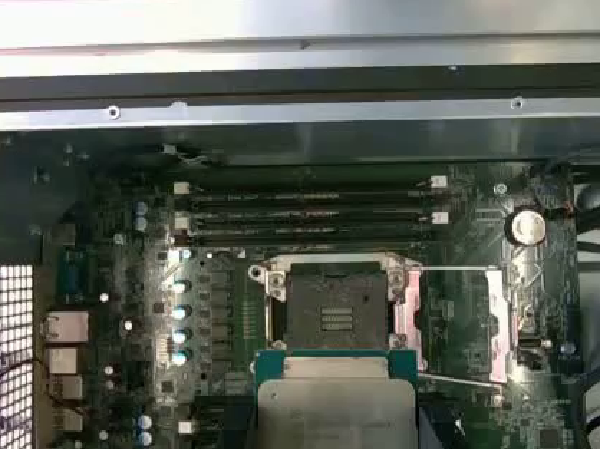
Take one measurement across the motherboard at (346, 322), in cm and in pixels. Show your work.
Real size ≈ 30.2 cm
Edge pixels: (46, 321), (578, 324)
Size in the image = sqrt((578 - 46)^2 + (324 - 321)^2) = 532 px
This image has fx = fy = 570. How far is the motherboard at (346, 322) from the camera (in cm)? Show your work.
Depth = focal length * real size / size in the image = 570 * 30.2 / 532 = 32.4 cm
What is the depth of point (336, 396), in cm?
15.7
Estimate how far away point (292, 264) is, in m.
0.336
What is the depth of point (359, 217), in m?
0.338
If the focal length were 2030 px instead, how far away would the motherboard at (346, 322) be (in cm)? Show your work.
Depth = focal length * real size / size in the image = 2030 * 30.2 / 532 = 115.2 cm
